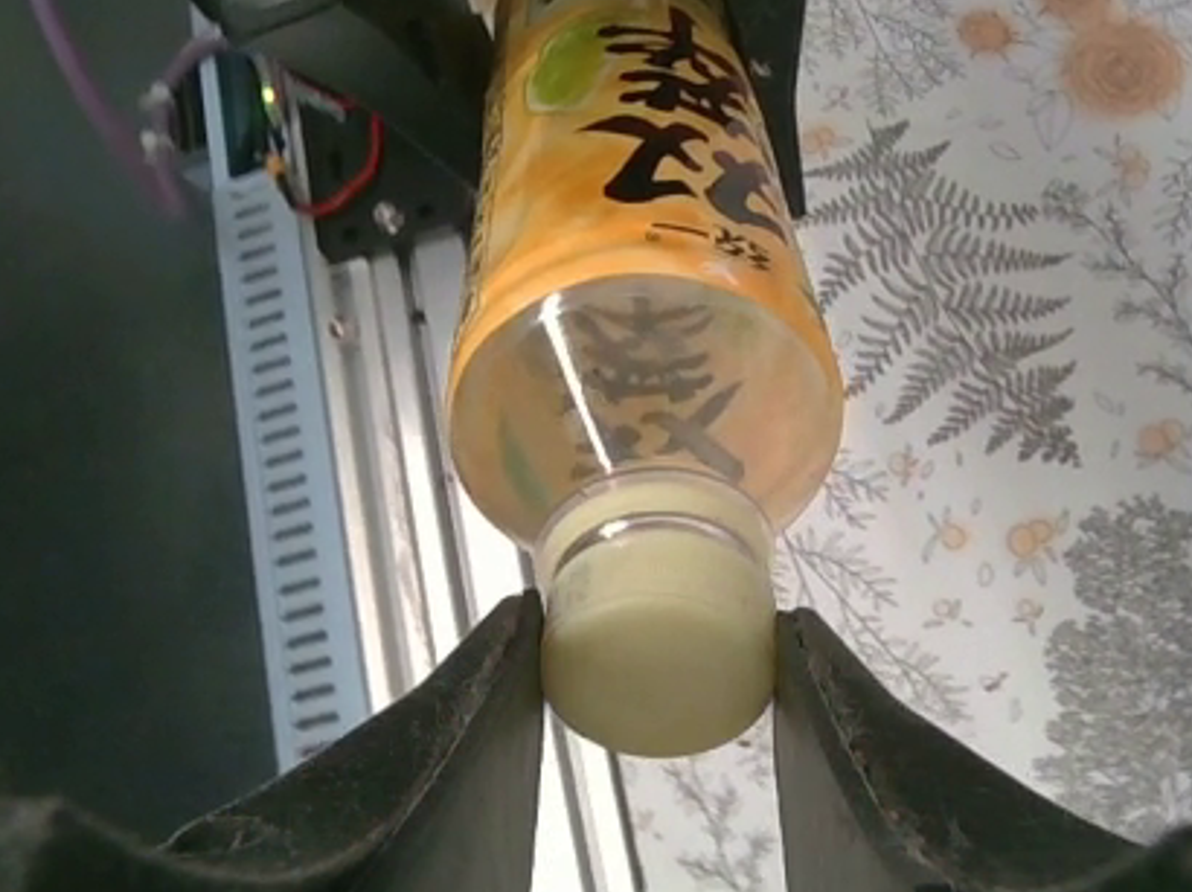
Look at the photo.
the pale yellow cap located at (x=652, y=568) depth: 5.4 in
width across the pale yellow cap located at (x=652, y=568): 1.1 in
